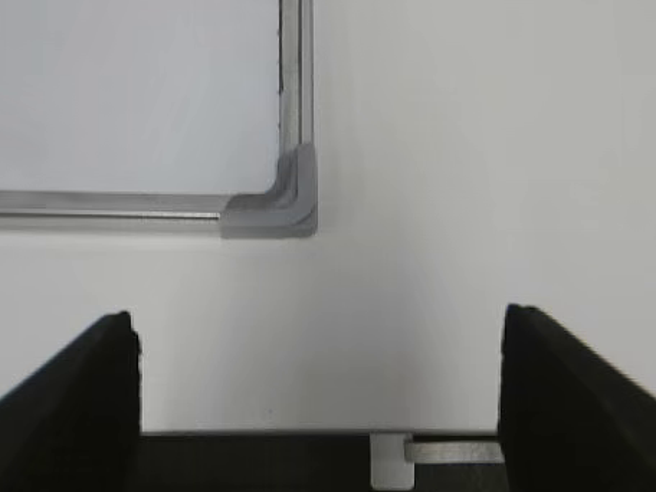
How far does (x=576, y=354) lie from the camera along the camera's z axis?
10.2cm

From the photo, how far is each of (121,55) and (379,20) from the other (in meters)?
0.147

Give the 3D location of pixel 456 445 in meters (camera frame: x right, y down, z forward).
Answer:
(0.063, 0.097, 0.352)

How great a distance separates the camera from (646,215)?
0.369m

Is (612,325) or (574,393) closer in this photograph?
(574,393)

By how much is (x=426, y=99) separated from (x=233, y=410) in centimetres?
19.5

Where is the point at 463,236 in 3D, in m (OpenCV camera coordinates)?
(0.069, -0.005, 0.358)

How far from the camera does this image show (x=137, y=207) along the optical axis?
340mm

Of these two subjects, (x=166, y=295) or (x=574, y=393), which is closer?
(x=574, y=393)

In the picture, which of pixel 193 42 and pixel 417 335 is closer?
pixel 417 335

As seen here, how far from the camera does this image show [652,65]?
1.336ft

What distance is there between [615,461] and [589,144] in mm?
330

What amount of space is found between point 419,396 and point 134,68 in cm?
22.5

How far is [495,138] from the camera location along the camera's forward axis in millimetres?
381

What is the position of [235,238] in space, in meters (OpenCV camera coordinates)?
(-0.046, -0.004, 0.347)

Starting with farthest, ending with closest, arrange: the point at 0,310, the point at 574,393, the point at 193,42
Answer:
1. the point at 193,42
2. the point at 0,310
3. the point at 574,393

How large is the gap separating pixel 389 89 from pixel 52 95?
179mm

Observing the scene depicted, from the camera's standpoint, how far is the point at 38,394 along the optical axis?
90 millimetres

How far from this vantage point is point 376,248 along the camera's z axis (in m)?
0.352

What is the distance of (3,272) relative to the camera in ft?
1.092

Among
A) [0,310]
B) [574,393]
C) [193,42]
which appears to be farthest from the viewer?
[193,42]

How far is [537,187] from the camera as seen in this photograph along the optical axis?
0.371 m

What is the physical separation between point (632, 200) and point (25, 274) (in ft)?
1.005
